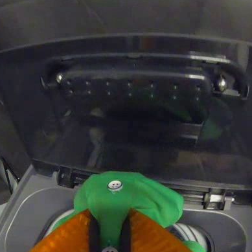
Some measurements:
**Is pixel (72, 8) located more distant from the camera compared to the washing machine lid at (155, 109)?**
Yes.

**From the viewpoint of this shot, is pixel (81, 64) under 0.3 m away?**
Yes.

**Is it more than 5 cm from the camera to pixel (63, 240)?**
Yes.

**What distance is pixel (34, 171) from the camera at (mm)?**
About 316 mm.

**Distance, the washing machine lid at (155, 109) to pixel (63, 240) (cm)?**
About 14.1 cm.

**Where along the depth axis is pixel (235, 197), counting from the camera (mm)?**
About 251 mm.

